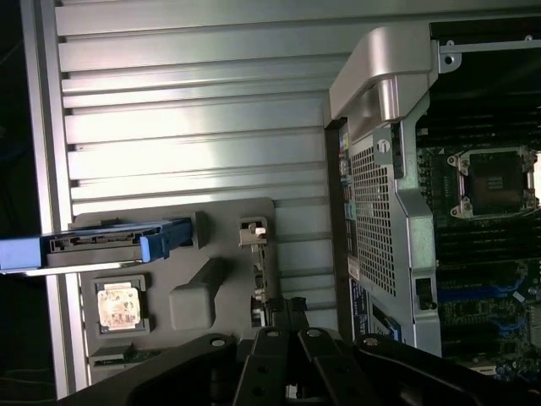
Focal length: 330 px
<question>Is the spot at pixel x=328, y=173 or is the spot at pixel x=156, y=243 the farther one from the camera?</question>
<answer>the spot at pixel x=328, y=173</answer>
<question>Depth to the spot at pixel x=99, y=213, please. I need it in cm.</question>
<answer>around 36.5 cm</answer>
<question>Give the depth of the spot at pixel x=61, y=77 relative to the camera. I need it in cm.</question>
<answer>around 37.0 cm</answer>
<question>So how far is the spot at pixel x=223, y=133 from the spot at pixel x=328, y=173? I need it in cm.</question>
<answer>around 12.4 cm</answer>
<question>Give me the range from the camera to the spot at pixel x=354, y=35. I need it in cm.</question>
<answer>around 37.0 cm</answer>
